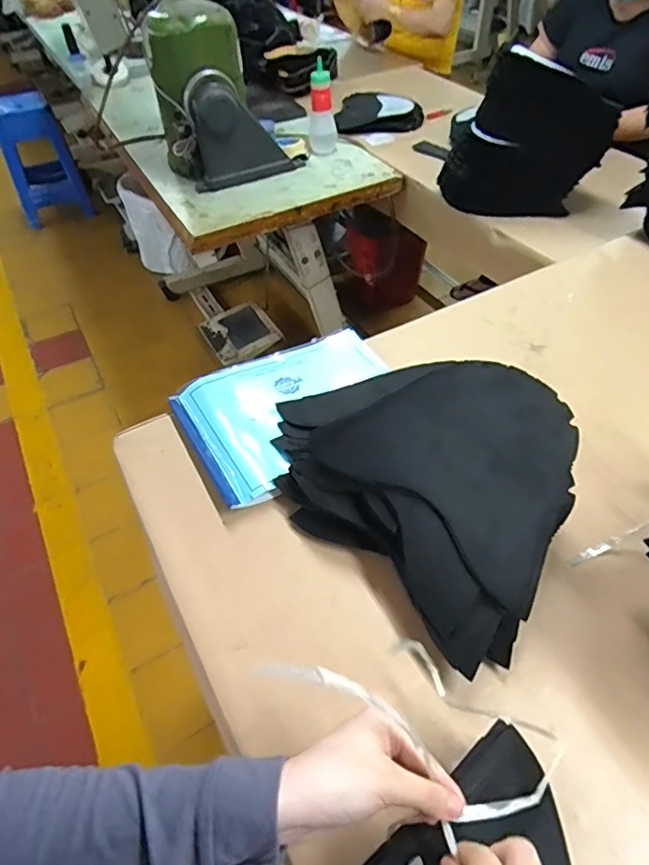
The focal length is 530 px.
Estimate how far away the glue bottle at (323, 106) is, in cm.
131.7
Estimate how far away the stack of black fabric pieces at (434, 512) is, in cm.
59.8
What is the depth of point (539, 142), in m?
1.010
